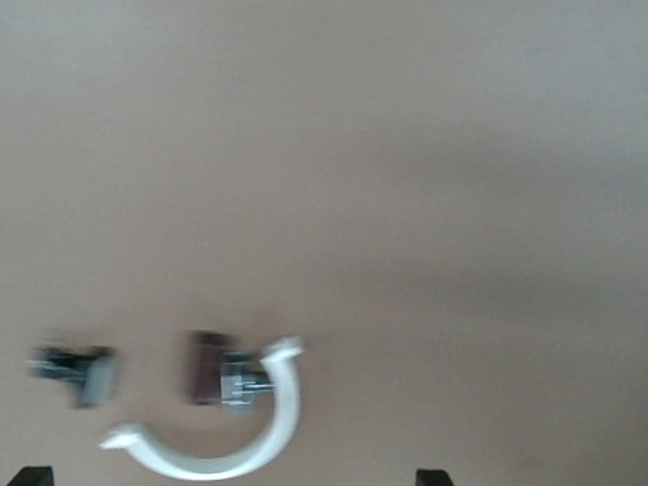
[request] Distance of the spot at 268,209 from the lens (inches)? Answer in JSON.
[reply] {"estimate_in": 20.2}
[request] Distance of the spot at 13,49 from the lens (inches)? Answer in JSON.
[reply] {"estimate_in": 18.1}
[request] Distance of the spot at 155,215 from the lens (inches)? Answer in JSON.
[reply] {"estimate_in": 19.9}
